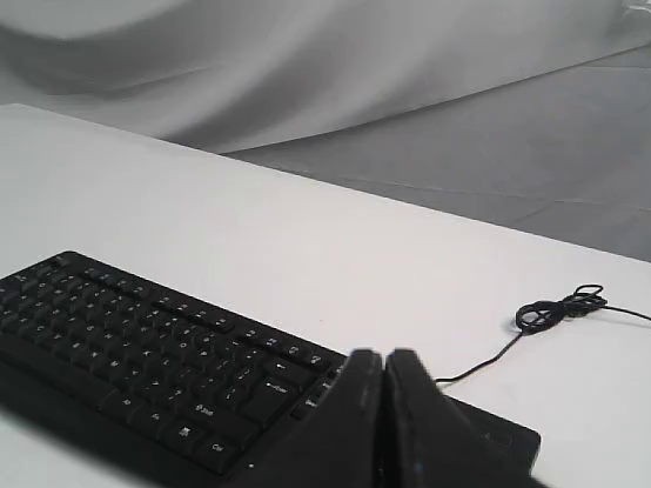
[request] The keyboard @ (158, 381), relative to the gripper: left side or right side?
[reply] left
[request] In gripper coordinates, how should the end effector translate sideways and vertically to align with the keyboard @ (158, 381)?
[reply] left: 13.8 cm, then down: 13.0 cm
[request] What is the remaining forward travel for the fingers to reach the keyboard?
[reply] 22.2 cm
